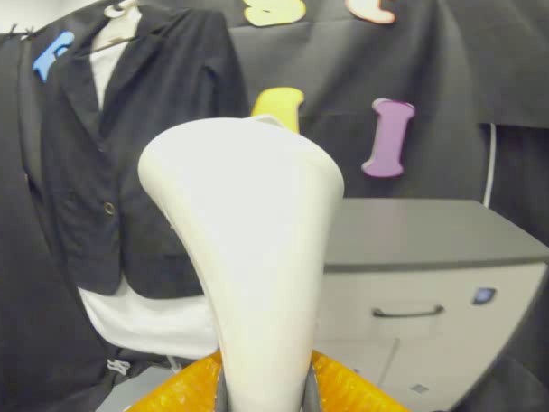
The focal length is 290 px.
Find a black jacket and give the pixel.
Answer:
[136,150]

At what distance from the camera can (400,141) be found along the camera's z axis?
631mm

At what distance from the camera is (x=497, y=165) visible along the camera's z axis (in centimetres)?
62.3

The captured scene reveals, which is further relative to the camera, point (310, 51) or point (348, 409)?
point (310, 51)

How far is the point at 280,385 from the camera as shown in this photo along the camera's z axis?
0.09 metres

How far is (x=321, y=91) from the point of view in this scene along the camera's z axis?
60.9cm

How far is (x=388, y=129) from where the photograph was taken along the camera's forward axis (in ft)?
2.06

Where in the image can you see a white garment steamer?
(250, 267)

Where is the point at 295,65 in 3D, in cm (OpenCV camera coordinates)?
(4.9, -37.2, 59.3)

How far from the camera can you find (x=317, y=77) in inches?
23.54

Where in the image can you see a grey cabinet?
(433, 285)

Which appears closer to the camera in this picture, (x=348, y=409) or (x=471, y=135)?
(x=348, y=409)

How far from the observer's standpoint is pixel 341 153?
2.137 feet

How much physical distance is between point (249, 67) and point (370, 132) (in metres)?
0.33

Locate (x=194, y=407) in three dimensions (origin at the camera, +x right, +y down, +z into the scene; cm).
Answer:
(-2.8, 7.8, 7.3)

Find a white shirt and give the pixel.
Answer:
(150, 322)

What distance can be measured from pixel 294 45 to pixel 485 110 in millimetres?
524

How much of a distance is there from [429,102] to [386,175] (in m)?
0.25

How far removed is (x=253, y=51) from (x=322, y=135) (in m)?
0.28

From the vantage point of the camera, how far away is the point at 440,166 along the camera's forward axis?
25.05 inches
